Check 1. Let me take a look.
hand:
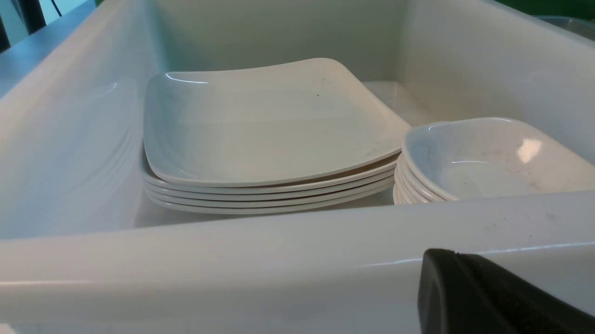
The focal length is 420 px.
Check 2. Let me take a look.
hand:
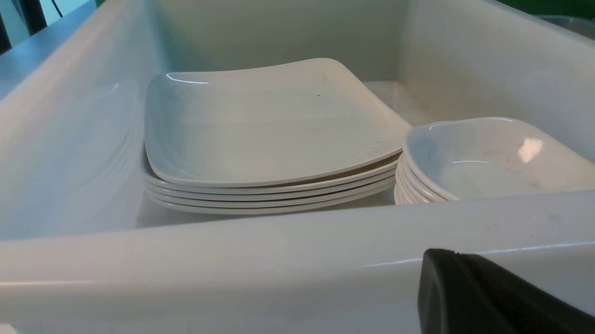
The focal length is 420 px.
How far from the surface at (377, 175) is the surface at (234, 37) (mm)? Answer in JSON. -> {"result_mm": 303}
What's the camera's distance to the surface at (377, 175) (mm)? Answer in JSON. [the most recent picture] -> {"result_mm": 345}
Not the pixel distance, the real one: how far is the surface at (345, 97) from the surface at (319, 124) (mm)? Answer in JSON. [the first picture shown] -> {"result_mm": 54}
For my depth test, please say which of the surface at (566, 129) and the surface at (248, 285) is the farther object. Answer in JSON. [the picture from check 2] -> {"result": "surface at (566, 129)"}
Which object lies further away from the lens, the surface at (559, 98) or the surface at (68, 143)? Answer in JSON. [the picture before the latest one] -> {"result": "surface at (559, 98)"}
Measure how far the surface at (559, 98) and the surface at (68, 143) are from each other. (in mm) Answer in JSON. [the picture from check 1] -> {"result_mm": 339}
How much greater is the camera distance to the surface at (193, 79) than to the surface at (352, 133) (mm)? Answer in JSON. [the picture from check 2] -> {"result_mm": 111}
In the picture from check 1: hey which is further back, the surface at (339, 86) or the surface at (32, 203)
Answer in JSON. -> {"result": "surface at (339, 86)"}
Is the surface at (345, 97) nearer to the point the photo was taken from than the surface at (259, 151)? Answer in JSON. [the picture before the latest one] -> {"result": false}
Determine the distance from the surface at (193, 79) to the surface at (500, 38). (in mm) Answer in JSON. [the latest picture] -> {"result_mm": 323}
